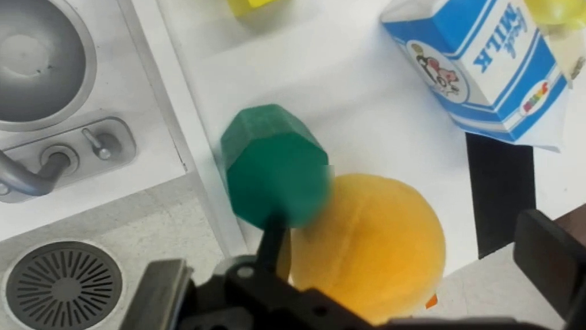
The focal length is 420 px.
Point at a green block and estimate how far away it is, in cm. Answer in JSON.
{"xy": [273, 154], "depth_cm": 14.5}
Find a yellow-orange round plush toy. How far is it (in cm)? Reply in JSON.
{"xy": [367, 252], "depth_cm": 16.2}
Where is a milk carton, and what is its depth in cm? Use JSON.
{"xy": [457, 19], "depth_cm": 16.5}
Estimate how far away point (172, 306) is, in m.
0.10
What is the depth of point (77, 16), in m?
0.45
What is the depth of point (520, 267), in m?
0.16
